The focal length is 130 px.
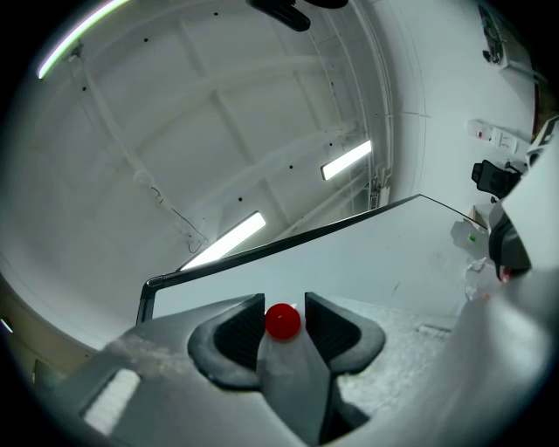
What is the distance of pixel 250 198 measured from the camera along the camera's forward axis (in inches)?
87.48

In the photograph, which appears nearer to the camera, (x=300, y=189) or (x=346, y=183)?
(x=300, y=189)

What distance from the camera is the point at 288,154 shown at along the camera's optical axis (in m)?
2.201

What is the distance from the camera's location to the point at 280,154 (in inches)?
83.84

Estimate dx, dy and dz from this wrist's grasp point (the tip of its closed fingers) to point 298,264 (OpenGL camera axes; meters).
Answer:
(0.012, 0.004, -0.058)

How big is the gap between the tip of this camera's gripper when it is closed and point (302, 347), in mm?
53

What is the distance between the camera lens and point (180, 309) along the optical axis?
0.339ft

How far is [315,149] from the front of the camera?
2.403m

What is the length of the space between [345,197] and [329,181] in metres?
0.600

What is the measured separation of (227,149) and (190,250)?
1526mm

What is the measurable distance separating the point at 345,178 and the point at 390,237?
130.16 inches

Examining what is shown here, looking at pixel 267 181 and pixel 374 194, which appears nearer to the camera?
pixel 267 181

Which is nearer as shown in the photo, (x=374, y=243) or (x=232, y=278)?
(x=232, y=278)

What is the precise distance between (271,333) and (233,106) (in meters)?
2.434

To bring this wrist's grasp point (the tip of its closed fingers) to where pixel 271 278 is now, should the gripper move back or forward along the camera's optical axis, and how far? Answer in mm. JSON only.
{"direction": "forward", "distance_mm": 38}

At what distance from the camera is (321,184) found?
9.252ft

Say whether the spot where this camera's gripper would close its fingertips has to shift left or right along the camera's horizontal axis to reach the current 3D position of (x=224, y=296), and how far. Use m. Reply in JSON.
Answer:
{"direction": "left", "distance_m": 0.071}

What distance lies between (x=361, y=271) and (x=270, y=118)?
2.482 m

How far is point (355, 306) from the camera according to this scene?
68 mm

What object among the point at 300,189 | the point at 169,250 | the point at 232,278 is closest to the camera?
the point at 232,278

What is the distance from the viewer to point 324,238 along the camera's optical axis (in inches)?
8.51

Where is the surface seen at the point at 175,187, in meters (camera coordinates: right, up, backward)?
(-1.599, 0.576, -1.595)

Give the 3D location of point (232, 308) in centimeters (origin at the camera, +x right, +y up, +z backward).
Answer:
(-3.2, -5.3, -7.4)

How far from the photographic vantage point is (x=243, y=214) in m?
2.284

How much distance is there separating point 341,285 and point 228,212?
2246mm

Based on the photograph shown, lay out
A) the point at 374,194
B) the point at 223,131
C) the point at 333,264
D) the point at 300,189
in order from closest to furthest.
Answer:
the point at 333,264
the point at 223,131
the point at 300,189
the point at 374,194

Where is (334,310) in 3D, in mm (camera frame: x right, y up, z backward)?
(32, -52, -70)
